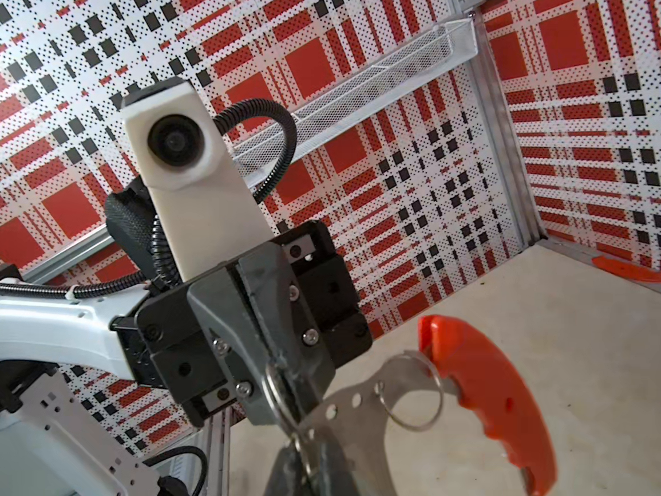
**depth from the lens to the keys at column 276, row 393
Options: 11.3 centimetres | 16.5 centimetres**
11.3 centimetres

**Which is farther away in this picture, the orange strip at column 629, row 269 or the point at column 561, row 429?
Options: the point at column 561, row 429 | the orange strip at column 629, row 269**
the orange strip at column 629, row 269

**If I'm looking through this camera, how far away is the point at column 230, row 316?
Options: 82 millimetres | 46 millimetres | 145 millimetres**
145 millimetres

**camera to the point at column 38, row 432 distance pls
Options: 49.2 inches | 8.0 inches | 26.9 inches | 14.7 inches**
14.7 inches

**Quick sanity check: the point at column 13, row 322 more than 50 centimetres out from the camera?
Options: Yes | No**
No

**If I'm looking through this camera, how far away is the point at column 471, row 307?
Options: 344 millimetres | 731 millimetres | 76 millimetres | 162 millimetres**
731 millimetres

